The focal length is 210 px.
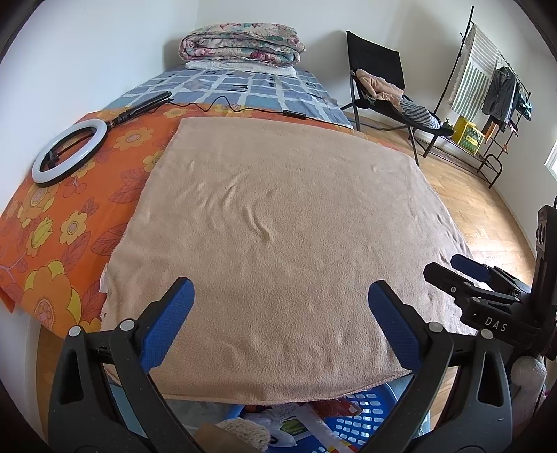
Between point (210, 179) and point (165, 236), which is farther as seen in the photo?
point (210, 179)

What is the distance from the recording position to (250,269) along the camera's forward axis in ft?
0.776

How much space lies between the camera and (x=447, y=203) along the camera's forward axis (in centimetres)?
108.1

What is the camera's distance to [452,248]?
34.2 cm

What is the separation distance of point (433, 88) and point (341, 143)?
186.7 centimetres

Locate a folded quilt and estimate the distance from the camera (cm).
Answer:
(240, 45), 90.0 cm

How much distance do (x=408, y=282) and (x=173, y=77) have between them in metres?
1.251

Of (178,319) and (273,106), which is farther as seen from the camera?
(273,106)

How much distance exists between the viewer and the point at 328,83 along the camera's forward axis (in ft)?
4.876

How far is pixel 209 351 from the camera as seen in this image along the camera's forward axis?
6.71 inches

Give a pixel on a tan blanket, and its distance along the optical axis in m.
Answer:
(279,227), 0.283 m

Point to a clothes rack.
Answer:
(462, 51)

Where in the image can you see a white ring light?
(70, 153)

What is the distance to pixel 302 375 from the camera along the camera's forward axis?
17.0 cm

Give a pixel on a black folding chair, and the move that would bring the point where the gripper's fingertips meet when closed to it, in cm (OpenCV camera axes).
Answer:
(377, 60), offset (75.5, -126.1, 104.9)

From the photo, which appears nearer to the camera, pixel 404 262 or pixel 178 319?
pixel 178 319

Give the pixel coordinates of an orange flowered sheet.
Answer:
(63, 209)

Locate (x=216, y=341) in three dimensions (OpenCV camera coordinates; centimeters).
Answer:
(-6.1, 11.8, 17.9)

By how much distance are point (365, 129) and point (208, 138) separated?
1485mm

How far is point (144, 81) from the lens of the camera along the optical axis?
78.6cm

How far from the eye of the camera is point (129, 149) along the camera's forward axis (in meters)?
0.351

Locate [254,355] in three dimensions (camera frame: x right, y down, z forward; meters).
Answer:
(-0.024, 0.131, 0.177)

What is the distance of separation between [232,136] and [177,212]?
22.0 cm
